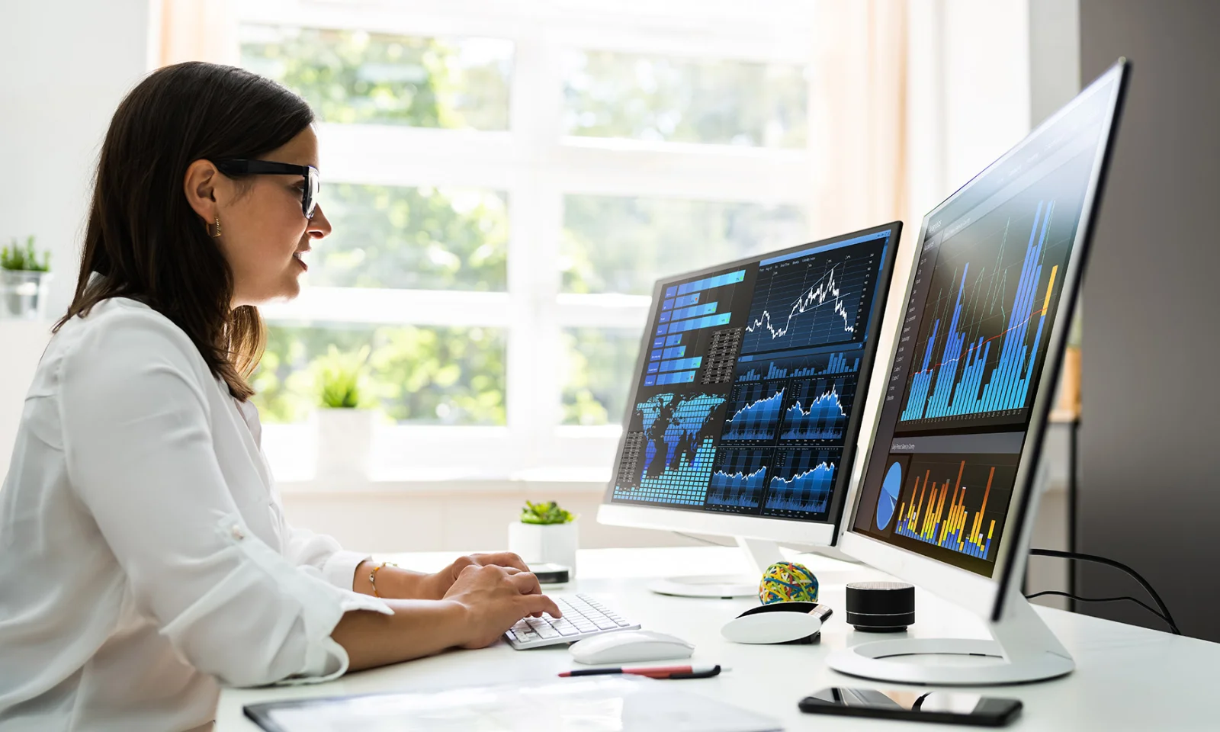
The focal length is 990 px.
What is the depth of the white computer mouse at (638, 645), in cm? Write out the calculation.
Edges: (571, 654), (692, 644)
Actual size across the view: about 12.1 cm
Apparent size = sqrt((692 - 571)^2 + (654 - 644)^2) = 121 px
Distance from the camera = focal length * actual size / apparent size = 990 * 12.1 / 121 = 99.0 cm
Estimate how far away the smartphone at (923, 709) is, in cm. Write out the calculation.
Edges: (800, 699), (1020, 712)
Actual size across the view: about 17.7 cm
Apparent size = sqrt((1020 - 800)^2 + (712 - 699)^2) = 220 px
Distance from the camera = focal length * actual size / apparent size = 990 * 17.7 / 220 = 79.7 cm
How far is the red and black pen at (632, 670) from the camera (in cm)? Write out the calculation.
Edges: (560, 672), (720, 671)
Actual size across the view: about 15.0 cm
Apparent size = sqrt((720 - 560)^2 + (672 - 671)^2) = 160 px
Distance from the camera = focal length * actual size / apparent size = 990 * 15.0 / 160 = 92.8 cm
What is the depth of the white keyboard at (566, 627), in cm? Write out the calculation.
Edges: (511, 645), (638, 624)
Actual size across the view: about 14.9 cm
Apparent size = sqrt((638 - 511)^2 + (645 - 624)^2) = 129 px
Distance from the camera = focal length * actual size / apparent size = 990 * 14.9 / 129 = 114.3 cm
